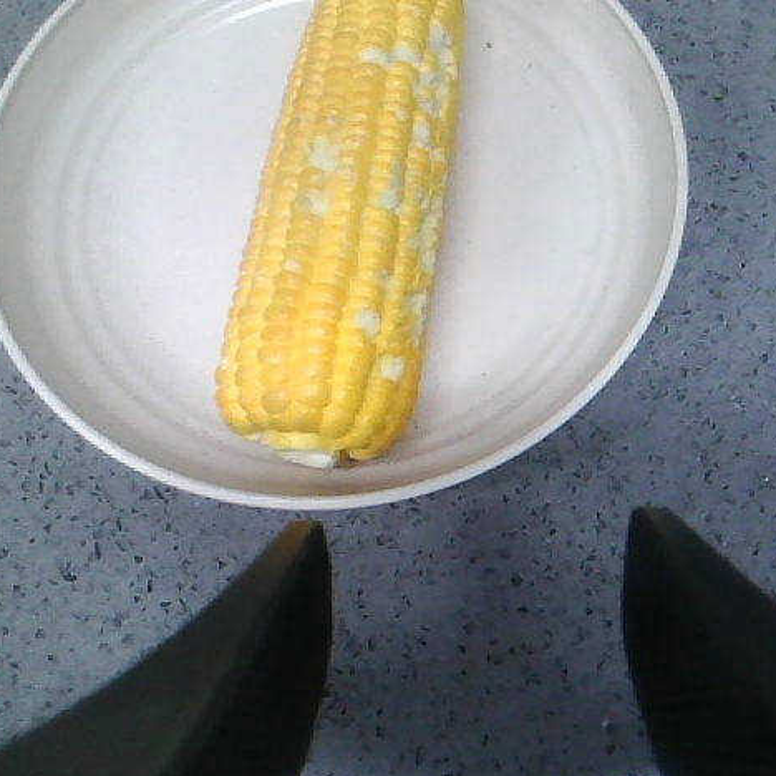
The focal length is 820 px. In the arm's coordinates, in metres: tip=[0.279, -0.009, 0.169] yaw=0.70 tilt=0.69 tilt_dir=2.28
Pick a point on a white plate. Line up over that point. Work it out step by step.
White plate: pixel (123, 150)
Going straight down, the gripper lands at: (468, 590)
Gap right in the picture ≈ -0.104 m
Gap up in the picture ≈ 0.126 m
Picture right, in the arm's axes = (cos(yaw), sin(yaw)) = (cos(0.70), sin(0.70)) = (0.765, 0.644)
Picture up, in the arm's axes = (-sin(yaw), cos(yaw)) = (-0.644, 0.765)
Move = gap right · picture right + gap up · picture up = -0.104 · (0.765, 0.644) + 0.126 · (-0.644, 0.765) = (-0.161, 0.029) m
New position = tip + move = (0.279, -0.009) + (-0.161, 0.029) = (0.118, 0.020) m
Distance to move = √((-0.161)² + 0.029²) = 0.164 m
Lined up to begin with (within 0.02 m)? 0.164 ≥ 0.02, so no
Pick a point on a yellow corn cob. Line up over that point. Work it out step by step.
Yellow corn cob: pixel (322, 355)
Going straight down, the gripper lands at: (468, 590)
Gap right in the picture ≈ -0.033 m
Gap up in the picture ≈ 0.048 m
Picture right, in the arm's axes = (cos(yaw), sin(yaw)) = (cos(0.70), sin(0.70)) = (0.765, 0.644)
Picture up, in the arm's axes = (-sin(yaw), cos(yaw)) = (-0.644, 0.765)
Move = gap right · picture right + gap up · picture up = -0.033 · (0.765, 0.644) + 0.048 · (-0.644, 0.765) = (-0.056, 0.015) m
New position = tip + move = (0.279, -0.009) + (-0.056, 0.015) = (0.223, 0.006) m
Distance to move = √((-0.056)² + 0.015²) = 0.058 m
Lined up to begin with (within 0.02 m)? 0.058 ≥ 0.02, so no
